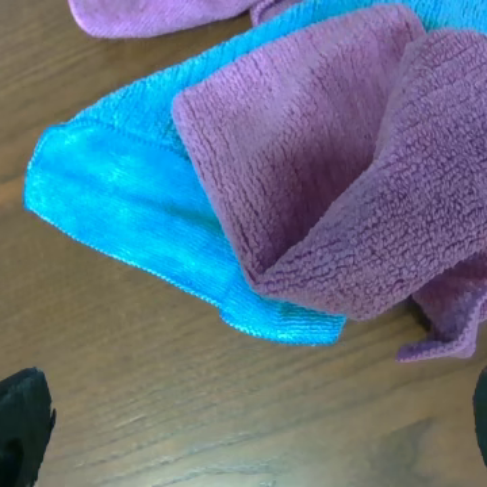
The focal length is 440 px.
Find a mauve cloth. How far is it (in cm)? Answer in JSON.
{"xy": [424, 176], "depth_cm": 14.2}
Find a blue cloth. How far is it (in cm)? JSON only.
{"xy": [114, 188], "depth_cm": 24.1}
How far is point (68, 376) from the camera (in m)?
0.228
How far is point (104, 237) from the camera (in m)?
0.237
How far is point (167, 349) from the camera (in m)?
0.225
